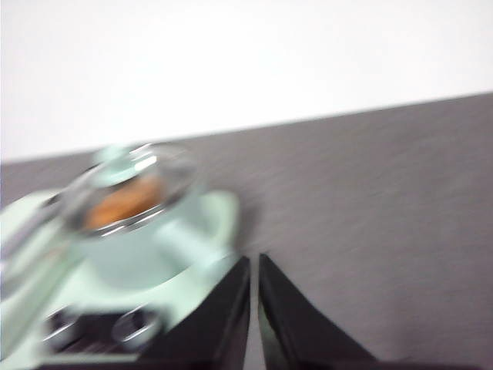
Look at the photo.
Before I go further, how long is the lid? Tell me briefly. Approximately 5.8 inches.
